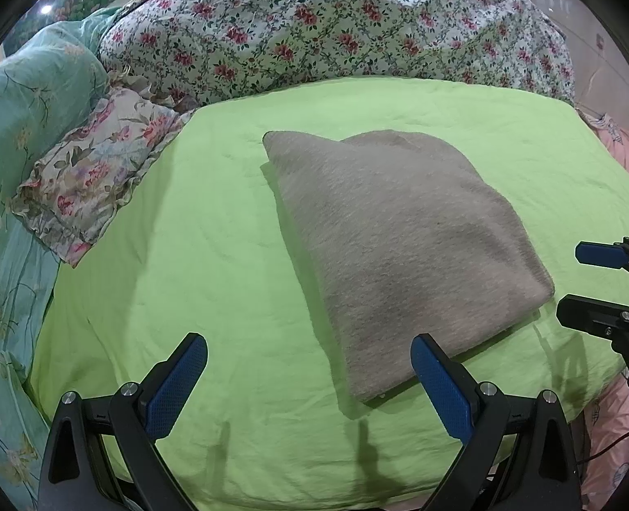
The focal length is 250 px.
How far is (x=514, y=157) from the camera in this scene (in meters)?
0.318

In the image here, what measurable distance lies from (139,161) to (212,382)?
45.9cm

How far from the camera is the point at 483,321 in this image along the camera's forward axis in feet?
0.553

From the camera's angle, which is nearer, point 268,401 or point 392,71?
point 268,401

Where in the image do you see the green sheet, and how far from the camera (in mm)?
[199,250], 293 mm

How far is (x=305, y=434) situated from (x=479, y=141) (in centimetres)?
49.7

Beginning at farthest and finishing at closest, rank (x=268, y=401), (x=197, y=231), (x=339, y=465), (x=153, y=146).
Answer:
1. (x=153, y=146)
2. (x=197, y=231)
3. (x=268, y=401)
4. (x=339, y=465)

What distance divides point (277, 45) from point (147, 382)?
592mm

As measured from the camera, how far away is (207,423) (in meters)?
0.177

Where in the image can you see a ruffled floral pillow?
[93, 185]

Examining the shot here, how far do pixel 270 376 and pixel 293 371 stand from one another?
0.81 inches

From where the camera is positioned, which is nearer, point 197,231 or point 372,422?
point 372,422

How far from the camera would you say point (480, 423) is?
5.1 centimetres

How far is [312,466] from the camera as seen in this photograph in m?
0.152

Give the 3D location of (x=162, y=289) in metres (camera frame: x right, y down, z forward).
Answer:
(-0.185, 0.041, 0.266)

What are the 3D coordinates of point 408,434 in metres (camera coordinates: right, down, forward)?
(0.077, 0.143, 0.156)

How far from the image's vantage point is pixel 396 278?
0.177 m

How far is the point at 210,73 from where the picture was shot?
43.4 cm

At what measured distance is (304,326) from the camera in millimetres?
223
